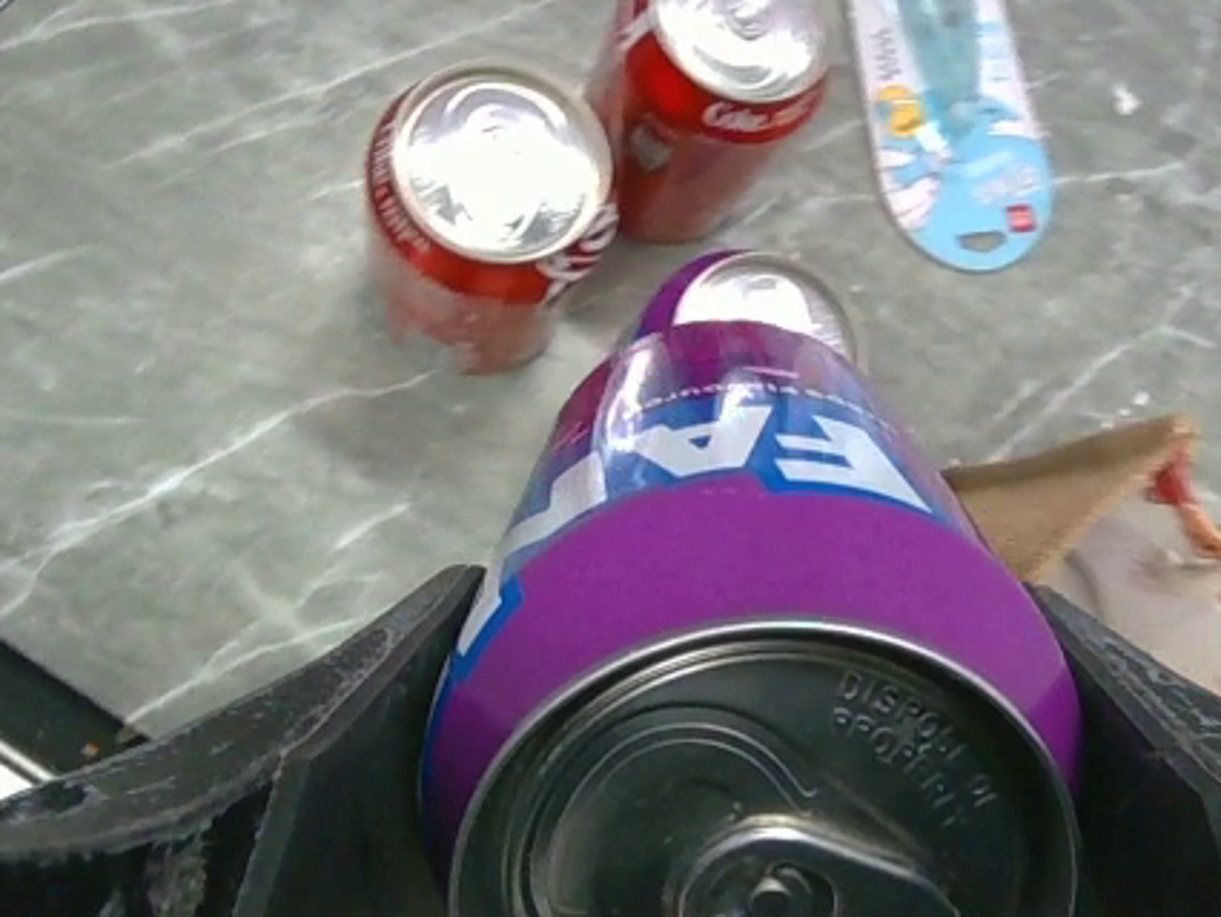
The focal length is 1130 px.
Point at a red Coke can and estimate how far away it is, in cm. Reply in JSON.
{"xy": [709, 78], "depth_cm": 30.5}
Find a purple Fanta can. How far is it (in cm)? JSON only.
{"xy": [749, 769], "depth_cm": 9.8}
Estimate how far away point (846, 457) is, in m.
0.125
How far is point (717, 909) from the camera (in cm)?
9.8
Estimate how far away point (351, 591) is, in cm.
36.4
